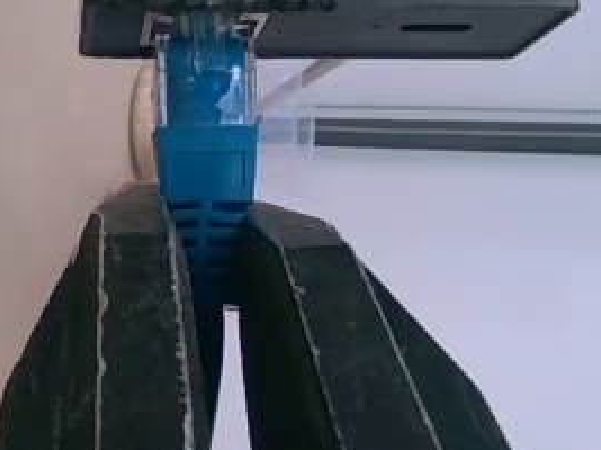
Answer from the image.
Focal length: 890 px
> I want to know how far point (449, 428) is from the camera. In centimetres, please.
About 6.8 centimetres.
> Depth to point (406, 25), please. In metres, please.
Looks like 0.104 metres.
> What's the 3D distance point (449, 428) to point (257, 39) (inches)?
About 2.0 inches.
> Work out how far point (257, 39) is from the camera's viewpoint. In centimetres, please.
It's roughly 10.3 centimetres from the lens.
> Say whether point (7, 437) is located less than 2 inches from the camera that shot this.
no
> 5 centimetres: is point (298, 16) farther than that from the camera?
yes
